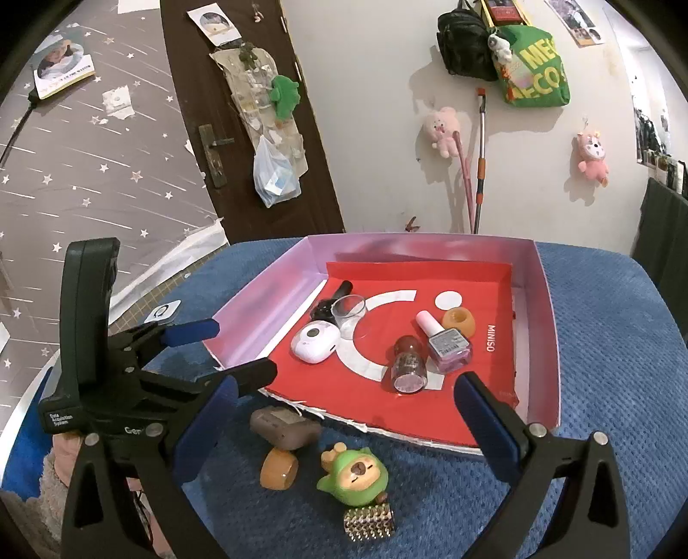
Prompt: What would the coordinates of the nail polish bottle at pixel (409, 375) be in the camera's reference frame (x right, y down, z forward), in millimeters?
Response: 52, 61, 200

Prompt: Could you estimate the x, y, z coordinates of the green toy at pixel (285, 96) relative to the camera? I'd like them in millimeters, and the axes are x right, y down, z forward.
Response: -264, -898, 895

